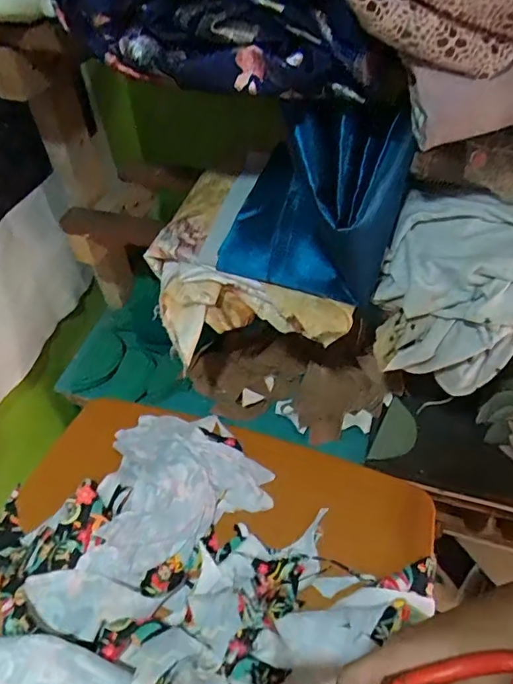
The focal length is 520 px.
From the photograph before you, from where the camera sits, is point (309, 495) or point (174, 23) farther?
point (309, 495)

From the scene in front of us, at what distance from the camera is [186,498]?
59.3 cm

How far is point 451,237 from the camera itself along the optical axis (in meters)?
0.53

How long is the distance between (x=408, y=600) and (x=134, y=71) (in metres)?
0.56

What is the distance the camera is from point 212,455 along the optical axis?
25.13 inches

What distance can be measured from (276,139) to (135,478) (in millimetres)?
423

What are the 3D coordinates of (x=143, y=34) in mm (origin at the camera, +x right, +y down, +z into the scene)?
(-96, -262, 443)

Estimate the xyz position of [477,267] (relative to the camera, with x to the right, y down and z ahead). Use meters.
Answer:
(0.215, -0.072, 0.506)

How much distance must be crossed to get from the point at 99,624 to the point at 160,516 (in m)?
0.12

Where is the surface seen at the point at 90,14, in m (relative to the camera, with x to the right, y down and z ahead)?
(-0.142, -0.281, 0.447)

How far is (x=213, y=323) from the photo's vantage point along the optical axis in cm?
64.5

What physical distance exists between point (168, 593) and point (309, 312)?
326 millimetres

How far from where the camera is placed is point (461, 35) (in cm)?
37.8

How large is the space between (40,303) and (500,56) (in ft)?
2.39

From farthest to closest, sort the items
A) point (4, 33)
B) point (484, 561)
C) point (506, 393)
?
point (484, 561) → point (506, 393) → point (4, 33)

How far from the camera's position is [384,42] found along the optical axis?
39.4 cm

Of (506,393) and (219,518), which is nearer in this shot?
(219,518)

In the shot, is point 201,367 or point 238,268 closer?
point 238,268

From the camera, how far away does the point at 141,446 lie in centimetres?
65.5

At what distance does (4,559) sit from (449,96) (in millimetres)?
629

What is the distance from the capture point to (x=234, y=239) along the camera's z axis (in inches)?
23.09

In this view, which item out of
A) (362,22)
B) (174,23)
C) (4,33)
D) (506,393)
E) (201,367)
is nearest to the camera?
(362,22)

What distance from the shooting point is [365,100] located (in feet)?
1.50
